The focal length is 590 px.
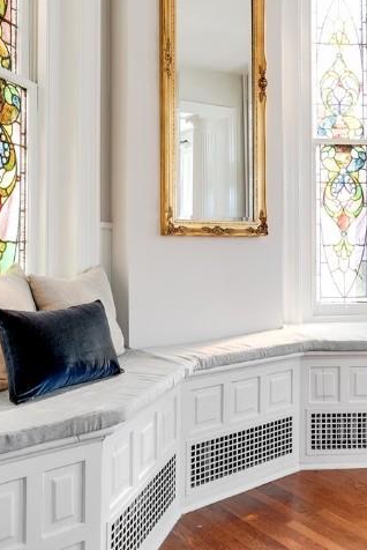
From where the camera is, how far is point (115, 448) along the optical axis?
1.92m

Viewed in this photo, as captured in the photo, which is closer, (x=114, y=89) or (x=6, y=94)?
(x=6, y=94)

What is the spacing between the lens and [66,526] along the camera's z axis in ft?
5.66

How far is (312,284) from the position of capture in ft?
11.5

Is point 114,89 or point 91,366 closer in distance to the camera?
point 91,366

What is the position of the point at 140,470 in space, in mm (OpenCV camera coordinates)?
(-148, 665, 2105)

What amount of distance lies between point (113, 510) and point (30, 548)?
31 cm

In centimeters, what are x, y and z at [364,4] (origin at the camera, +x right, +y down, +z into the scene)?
(111, -167, 348)

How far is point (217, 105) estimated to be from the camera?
112 inches

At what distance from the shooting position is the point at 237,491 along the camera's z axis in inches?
106

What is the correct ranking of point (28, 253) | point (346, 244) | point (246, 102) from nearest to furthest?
point (28, 253)
point (246, 102)
point (346, 244)

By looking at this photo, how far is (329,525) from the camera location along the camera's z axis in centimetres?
239

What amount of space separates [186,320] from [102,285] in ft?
1.77

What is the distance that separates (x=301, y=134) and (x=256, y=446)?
69.1 inches

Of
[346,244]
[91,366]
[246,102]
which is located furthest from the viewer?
[346,244]

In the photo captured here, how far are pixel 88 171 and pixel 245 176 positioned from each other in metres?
0.86

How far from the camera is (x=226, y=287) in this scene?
2966mm

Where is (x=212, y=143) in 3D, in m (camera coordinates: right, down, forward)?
(0.14, -0.64, 2.83)

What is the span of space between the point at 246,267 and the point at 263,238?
0.62ft

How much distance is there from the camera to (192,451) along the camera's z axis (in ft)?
8.43

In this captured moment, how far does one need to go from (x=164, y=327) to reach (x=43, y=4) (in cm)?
149

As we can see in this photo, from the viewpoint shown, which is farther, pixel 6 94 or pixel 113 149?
pixel 113 149

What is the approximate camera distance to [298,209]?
3.43 meters
